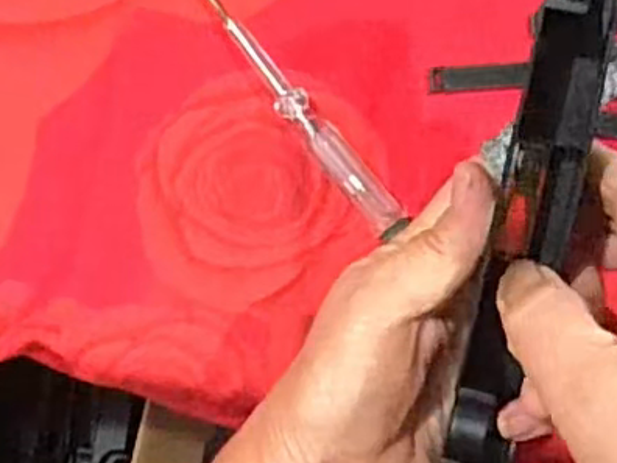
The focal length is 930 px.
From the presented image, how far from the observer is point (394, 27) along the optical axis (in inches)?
14.57

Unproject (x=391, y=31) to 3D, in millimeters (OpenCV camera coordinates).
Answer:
(33, -80, 370)

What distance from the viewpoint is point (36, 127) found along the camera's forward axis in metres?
0.373

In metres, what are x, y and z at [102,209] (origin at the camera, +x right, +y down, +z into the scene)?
(-0.081, -0.009, 0.364)

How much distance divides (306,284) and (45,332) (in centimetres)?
10.2

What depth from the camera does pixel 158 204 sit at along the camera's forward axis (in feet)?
1.188

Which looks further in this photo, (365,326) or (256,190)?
(256,190)

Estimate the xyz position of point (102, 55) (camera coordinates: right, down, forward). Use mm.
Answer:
(-83, -71, 370)

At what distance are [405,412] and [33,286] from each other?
6.09 inches

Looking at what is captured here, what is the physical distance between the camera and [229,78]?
367 mm

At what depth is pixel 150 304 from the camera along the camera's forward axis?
360mm

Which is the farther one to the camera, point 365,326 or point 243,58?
point 243,58

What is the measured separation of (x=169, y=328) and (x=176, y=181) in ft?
0.187

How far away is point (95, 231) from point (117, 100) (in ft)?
0.174

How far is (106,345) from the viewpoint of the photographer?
360 millimetres

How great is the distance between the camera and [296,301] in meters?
0.358

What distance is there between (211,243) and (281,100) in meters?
0.062

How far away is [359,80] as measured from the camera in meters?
0.367

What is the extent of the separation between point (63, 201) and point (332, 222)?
0.107 meters

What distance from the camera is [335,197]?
1.183 feet

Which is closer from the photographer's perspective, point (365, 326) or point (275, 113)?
point (365, 326)
